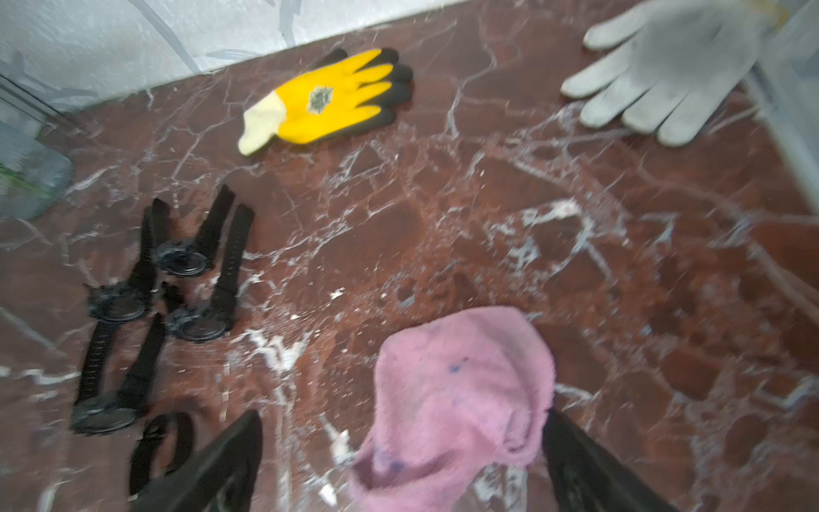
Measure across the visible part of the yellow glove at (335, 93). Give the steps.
Actual size ≈ 23.6 cm
Edge pixels: (245, 111), (411, 78)
Size in the image = √((411 - 245)² + (111 - 78)²) = 169 px
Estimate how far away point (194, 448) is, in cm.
28.1
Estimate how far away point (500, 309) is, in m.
0.250
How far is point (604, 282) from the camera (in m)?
0.245
